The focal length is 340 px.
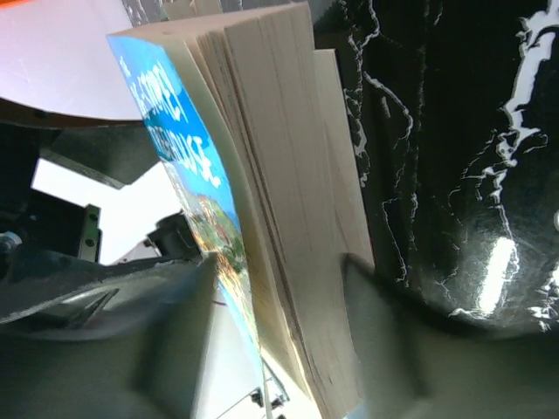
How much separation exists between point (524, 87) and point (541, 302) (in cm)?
10.2

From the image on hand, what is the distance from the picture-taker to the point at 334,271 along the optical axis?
13.2 centimetres

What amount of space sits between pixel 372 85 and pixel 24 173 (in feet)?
0.669

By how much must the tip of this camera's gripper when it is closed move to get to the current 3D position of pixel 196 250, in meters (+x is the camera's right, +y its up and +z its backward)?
(-0.133, -0.040, -0.388)

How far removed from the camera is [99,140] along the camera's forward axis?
0.663ft

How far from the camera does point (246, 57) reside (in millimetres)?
86

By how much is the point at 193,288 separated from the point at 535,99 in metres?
0.133

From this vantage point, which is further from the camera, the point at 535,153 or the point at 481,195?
the point at 481,195

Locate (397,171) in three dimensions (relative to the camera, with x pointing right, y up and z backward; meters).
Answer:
(0.067, 0.024, -0.199)

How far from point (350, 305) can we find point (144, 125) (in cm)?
15.6

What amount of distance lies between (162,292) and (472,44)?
140 millimetres

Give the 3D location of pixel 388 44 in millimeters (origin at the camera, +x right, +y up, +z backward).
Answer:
(49, 80, -159)

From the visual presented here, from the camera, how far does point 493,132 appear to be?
137mm

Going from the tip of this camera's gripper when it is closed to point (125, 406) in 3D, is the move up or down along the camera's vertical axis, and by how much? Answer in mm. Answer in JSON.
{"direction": "down", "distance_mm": 18}

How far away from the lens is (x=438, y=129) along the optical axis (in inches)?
6.28

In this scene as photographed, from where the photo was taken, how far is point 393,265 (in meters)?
0.254

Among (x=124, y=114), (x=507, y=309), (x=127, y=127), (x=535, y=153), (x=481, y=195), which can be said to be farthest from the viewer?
(x=124, y=114)

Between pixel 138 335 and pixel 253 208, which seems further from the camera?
pixel 253 208

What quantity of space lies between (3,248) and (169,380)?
6.33 inches

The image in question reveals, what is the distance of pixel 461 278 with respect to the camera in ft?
0.648

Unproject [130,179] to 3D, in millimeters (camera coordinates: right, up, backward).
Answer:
(-104, 23, -234)

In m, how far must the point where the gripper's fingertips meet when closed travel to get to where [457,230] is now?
0.101

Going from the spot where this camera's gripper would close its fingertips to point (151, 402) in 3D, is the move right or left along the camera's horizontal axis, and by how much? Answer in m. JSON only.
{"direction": "left", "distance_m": 0.026}

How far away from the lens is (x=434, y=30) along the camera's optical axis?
0.450ft

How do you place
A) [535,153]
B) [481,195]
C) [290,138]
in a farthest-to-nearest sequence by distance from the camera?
[481,195], [535,153], [290,138]

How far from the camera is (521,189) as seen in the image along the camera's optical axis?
14.0cm

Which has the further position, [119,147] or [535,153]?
[119,147]
